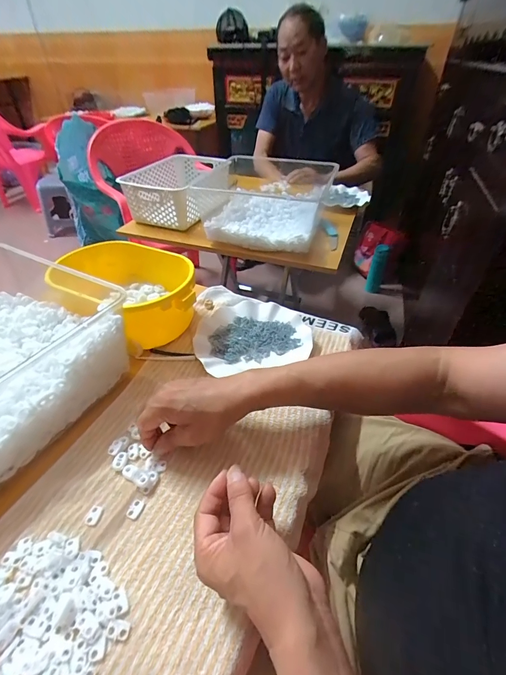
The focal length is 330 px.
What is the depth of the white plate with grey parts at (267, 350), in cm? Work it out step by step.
Edge pixels: (193, 349), (309, 327)
True size ≈ 19.9 cm
Size in pixels = √((309 - 193)² + (349 - 327)²) = 118 px
Distance = focal length × true size / size in pixels = 330 × 19.9 / 118 = 55.7 cm
